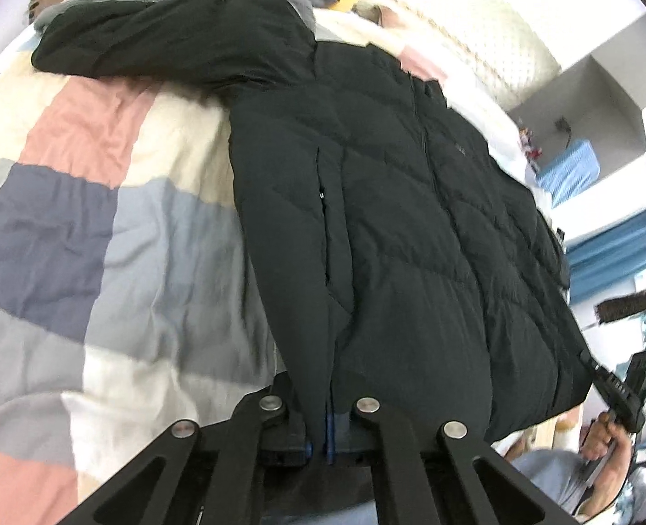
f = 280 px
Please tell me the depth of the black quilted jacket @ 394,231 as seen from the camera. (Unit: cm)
26.1 cm
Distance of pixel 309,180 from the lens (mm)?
251 mm
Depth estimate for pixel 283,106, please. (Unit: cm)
29.9 cm
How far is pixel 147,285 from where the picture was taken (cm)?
20.1 cm
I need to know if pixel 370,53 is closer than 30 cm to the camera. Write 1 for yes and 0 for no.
0
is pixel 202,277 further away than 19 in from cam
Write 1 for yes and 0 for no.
0
